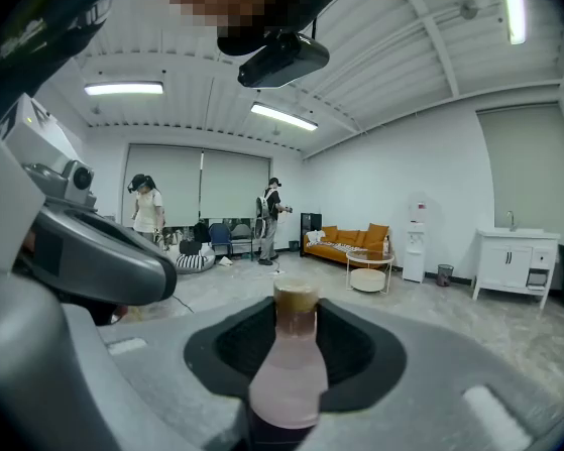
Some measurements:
In camera coordinates, pixel (200, 154) has a depth of 3.58 meters.
The distance from the camera to the orange sofa at (345, 244) is 3.10 meters.
The vector from the orange sofa at (345, 244) to the round white side table at (369, 274) has a length of 1.26 meters.
The distance separating pixel (253, 125) and pixel (380, 307) is roughly 4.22 meters.
The camera sees the round white side table at (369, 274) at a depth of 1.88 meters.
Of pixel (253, 125) and pixel (380, 307), the more distant from the viewpoint is pixel (253, 125).
